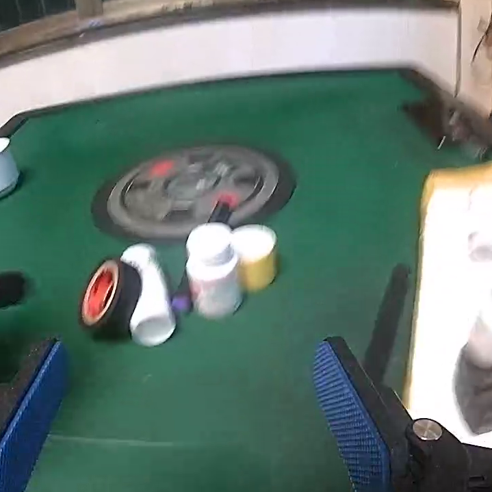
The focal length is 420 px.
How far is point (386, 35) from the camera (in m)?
1.293
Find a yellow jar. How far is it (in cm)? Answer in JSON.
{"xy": [256, 257], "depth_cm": 30.5}
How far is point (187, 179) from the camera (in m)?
0.487
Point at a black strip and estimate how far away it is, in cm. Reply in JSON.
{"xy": [389, 315], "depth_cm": 27.2}
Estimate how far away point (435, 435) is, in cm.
6.9
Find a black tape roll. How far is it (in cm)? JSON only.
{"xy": [109, 302], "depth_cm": 28.7}
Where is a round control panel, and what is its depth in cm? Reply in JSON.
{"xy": [194, 192], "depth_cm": 45.6}
